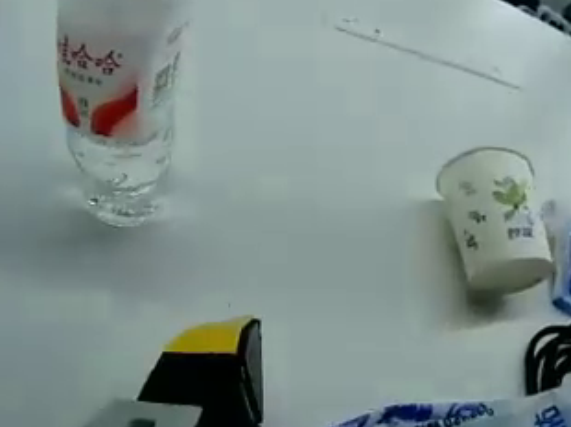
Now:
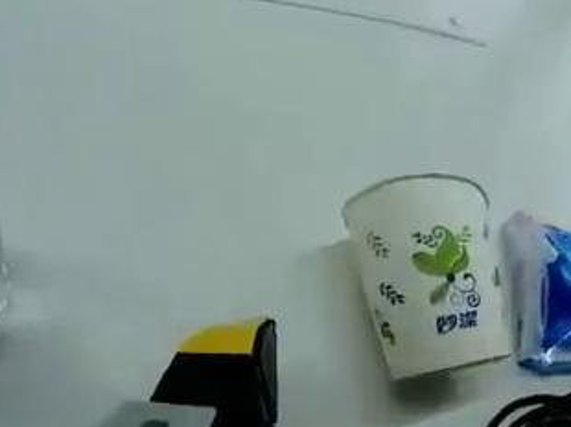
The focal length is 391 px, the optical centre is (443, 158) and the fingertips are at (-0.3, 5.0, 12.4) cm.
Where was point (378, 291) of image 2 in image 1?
[467, 217]
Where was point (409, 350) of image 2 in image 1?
[488, 251]
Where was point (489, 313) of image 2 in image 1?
[539, 231]
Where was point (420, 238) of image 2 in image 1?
[497, 183]
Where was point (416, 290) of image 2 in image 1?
[494, 212]
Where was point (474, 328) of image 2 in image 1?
[531, 238]
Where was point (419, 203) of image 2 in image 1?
[494, 165]
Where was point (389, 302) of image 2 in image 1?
[475, 222]
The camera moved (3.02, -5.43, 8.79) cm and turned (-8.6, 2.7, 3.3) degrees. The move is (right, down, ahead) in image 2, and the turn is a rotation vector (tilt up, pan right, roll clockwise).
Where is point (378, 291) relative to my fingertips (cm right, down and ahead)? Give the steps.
Same point in image 1: (467, 217)
Lens distortion: small
With the camera's turn undone = (467, 217) rotated by (8.6, -2.7, -3.3) degrees = (450, 157)
Disparity in y = 157 - 291 = -134 px
Pixels from centre = 157 - 158 = -1 px
Depth = (focal length * move down - pixels from centre * move ahead) / disparity = (391 * (-5.43) - (-1) * 8.79) / (-134) = (-2123.13 - (-8.79)) / (-134) = -2114.34 / (-134) = 15.8 cm
Right of the camera: about -2.8 cm
Down from the camera: about 5.7 cm
Offset = (right, down, depth) - fingertips = (-2.8, 5.7, 15.8) - (-0.3, 5.0, 12.4) = (-2.5, 0.7, 3.4) cm
Is that point where the fingertips would close? no
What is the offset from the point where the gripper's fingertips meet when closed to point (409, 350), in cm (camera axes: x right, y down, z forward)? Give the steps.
Same point in image 1: (488, 251)
Lens distortion: too large to triangulate
Depth: about 13.6 cm
Right of the camera: about -1.3 cm
Down from the camera: about 7.4 cm
Offset = (right, down, depth) - fingertips = (-1.3, 7.4, 13.6) - (-0.3, 5.0, 12.4) = (-1.0, 2.4, 1.2) cm
Is that point where the fingertips would close? no
